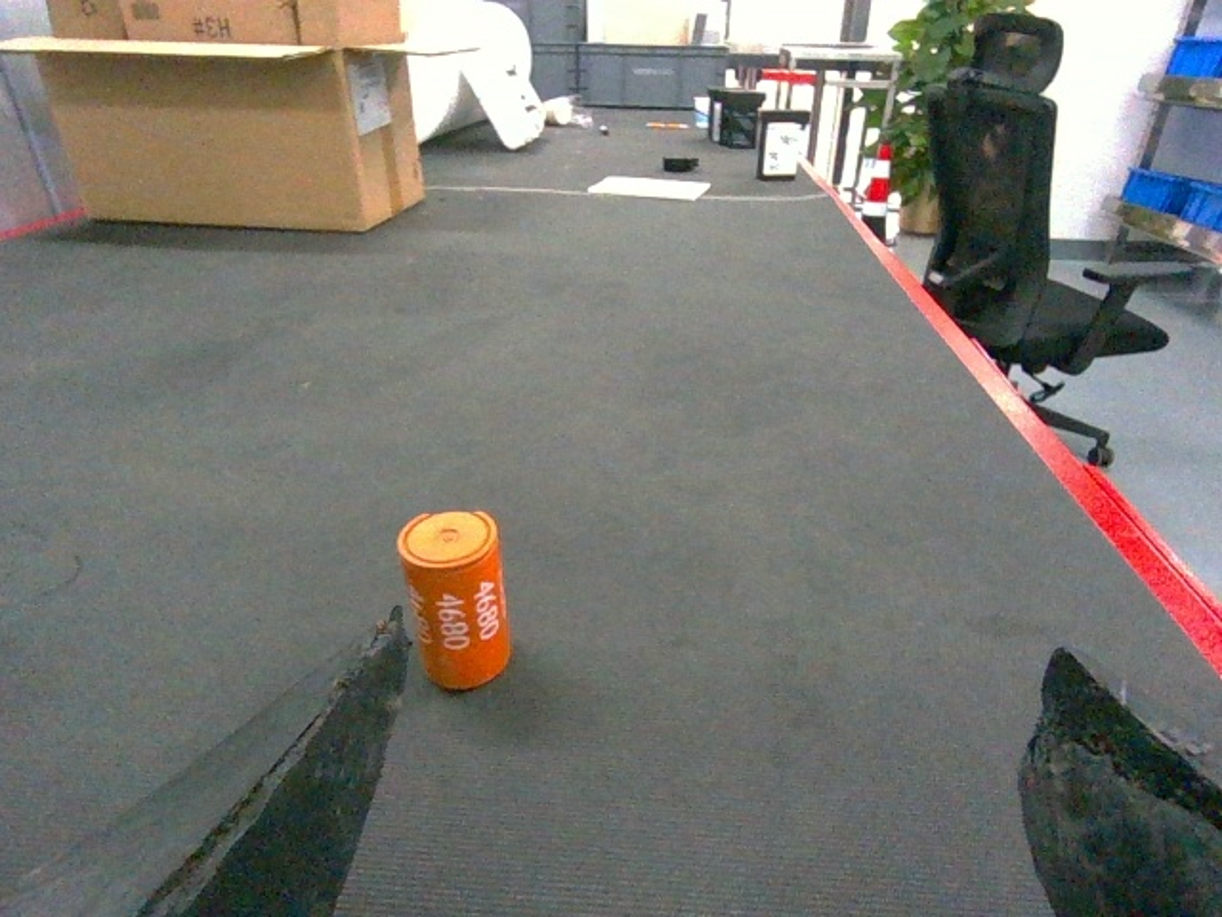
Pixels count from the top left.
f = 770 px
The width across the orange cap works out to 4.4 cm.
From one end to the other, the orange cap is roughly 9.0 cm.
The orange cap appears at a camera distance of 34.9 cm.
The black office chair sits 180.7 cm from the camera.
